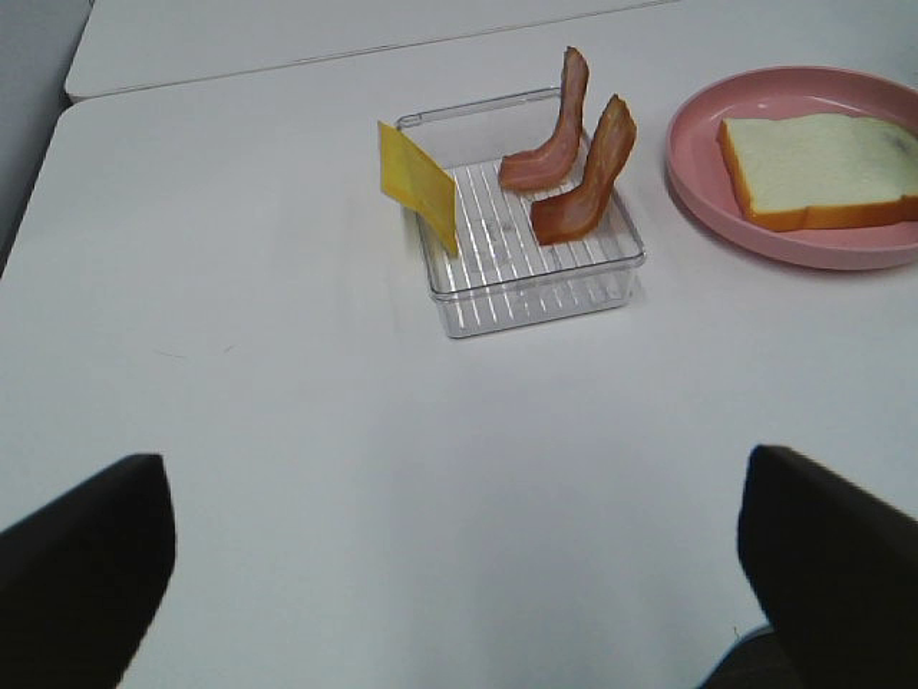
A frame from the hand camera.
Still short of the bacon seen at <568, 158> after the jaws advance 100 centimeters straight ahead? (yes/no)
No
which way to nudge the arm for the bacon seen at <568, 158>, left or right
right
